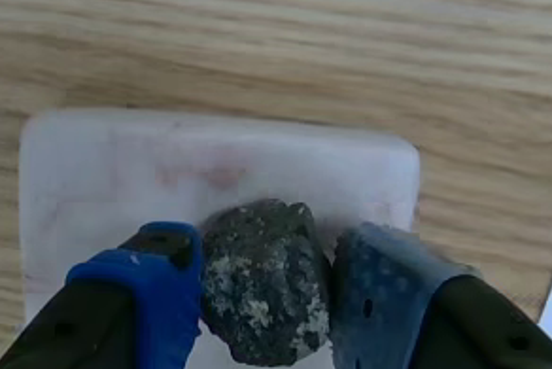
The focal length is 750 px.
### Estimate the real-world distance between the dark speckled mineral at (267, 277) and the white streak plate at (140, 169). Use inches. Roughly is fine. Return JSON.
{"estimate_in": 1}

